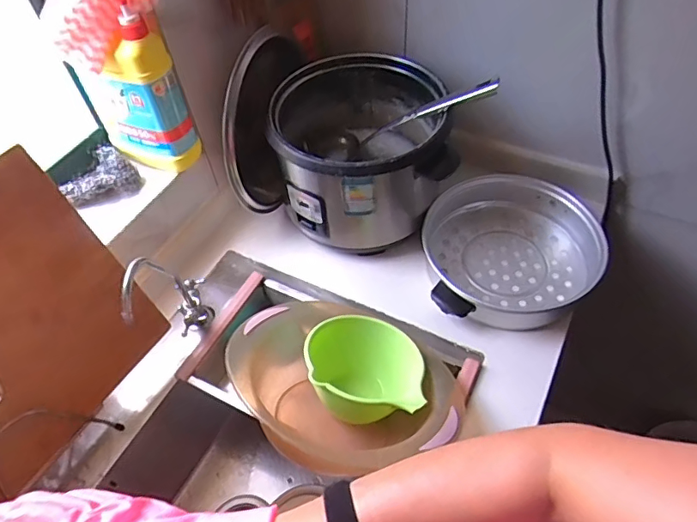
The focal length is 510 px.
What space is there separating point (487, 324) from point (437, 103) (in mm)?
328

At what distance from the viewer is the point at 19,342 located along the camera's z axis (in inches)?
22.12

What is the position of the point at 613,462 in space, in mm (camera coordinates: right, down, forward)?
(161, 122, 309)

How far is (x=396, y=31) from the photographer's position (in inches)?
33.19

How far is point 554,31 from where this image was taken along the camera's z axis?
738 millimetres

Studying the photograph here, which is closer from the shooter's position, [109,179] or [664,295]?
[109,179]

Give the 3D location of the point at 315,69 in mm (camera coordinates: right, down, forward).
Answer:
(-53, -306, 812)

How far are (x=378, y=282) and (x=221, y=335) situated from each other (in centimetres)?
26.4

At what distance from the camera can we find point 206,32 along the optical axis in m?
0.726

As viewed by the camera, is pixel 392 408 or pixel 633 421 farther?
pixel 633 421

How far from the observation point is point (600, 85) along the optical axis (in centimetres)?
73.0

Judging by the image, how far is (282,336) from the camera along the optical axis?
75.7cm

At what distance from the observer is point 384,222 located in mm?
797

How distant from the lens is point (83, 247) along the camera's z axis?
594mm

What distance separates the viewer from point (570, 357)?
1404 millimetres

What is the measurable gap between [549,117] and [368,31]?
1.096 ft

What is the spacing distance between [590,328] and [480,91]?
0.828m

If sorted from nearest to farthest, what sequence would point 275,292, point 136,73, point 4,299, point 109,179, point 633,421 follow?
1. point 4,299
2. point 136,73
3. point 109,179
4. point 275,292
5. point 633,421

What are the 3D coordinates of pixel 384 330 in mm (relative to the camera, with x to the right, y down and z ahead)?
(52, 100, 738)

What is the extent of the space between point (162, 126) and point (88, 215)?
0.174 metres

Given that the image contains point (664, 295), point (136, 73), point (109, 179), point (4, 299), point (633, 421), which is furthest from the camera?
point (633, 421)

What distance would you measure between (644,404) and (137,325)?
1.216 meters

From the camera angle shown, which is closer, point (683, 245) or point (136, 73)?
point (136, 73)
